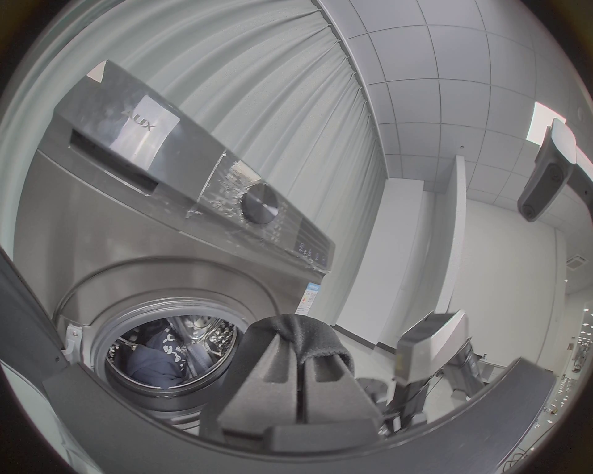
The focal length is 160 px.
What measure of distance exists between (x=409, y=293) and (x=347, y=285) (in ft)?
3.313

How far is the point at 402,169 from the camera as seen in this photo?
7.775 ft

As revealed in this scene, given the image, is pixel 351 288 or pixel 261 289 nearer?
pixel 261 289

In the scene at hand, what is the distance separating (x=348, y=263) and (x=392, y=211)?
4.214 ft

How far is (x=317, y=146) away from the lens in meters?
1.135

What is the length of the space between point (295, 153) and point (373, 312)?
231.5 cm

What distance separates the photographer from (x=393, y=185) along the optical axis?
8.537 feet

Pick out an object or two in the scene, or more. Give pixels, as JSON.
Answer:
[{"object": "cloth", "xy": [303, 336]}]

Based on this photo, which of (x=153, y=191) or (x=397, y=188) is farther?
(x=397, y=188)

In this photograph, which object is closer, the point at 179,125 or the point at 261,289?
the point at 179,125

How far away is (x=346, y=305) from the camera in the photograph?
230.7cm

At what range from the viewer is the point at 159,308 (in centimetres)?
15.9

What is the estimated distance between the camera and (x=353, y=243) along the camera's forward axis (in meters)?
2.006

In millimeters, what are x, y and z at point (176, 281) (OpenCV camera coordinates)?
(-161, 61, 179)

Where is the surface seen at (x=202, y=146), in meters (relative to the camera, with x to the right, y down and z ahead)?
(-0.114, -0.109, 0.160)

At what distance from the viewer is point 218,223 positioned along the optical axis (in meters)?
0.195

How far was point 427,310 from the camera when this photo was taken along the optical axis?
5.972 feet

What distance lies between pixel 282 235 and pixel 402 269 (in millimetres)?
2488
